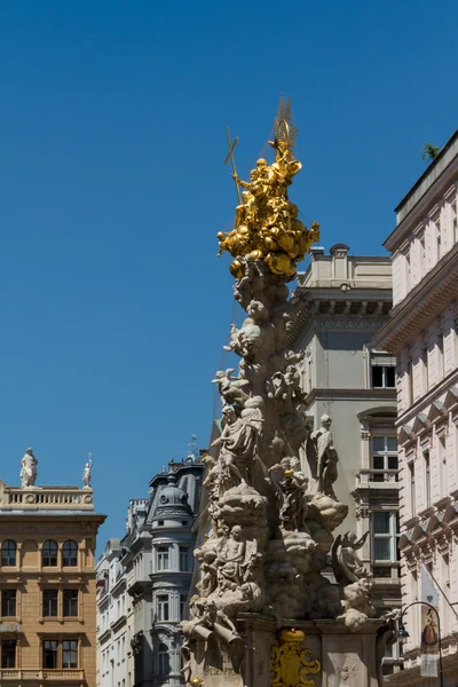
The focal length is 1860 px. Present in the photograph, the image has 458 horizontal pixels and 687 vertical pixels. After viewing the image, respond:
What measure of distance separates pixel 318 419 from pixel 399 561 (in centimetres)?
583

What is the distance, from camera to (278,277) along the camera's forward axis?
27.7 meters

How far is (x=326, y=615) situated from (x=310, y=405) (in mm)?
42216

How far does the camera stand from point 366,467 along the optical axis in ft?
220

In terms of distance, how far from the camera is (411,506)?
55.6 metres

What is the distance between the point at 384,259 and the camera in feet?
229

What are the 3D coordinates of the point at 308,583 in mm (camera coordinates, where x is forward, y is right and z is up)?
(26406, 1128, -3400)

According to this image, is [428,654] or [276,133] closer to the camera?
[276,133]

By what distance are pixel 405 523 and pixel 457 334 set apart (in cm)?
721

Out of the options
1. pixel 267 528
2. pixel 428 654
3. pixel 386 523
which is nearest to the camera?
pixel 267 528

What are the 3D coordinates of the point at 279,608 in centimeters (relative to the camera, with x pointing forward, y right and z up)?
(2598, 71, -370)

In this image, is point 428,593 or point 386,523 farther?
point 386,523

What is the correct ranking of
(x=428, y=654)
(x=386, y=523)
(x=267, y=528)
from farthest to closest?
(x=386, y=523)
(x=428, y=654)
(x=267, y=528)

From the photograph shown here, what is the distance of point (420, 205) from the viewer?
5500cm

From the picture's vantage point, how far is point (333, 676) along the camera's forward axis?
2617cm

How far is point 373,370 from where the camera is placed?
225ft

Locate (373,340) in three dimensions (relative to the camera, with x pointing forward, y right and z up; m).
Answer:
(60.03, 4.67, 0.09)

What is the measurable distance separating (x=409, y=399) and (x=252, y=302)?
29.8 metres

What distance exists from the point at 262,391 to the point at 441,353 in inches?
1043

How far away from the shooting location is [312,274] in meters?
69.2

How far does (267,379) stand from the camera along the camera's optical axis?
89.2 ft

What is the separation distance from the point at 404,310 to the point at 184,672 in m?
28.1

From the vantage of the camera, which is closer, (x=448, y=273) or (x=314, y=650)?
(x=314, y=650)
